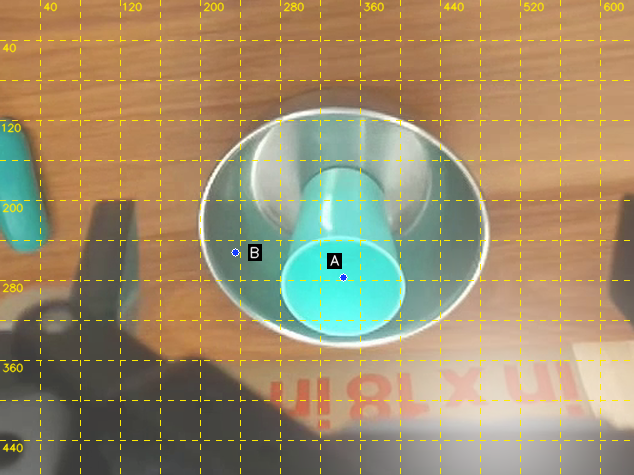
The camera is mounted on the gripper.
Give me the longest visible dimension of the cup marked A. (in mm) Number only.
76
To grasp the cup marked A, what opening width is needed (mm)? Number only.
46
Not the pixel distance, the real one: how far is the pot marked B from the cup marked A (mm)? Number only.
62
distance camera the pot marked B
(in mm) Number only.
399
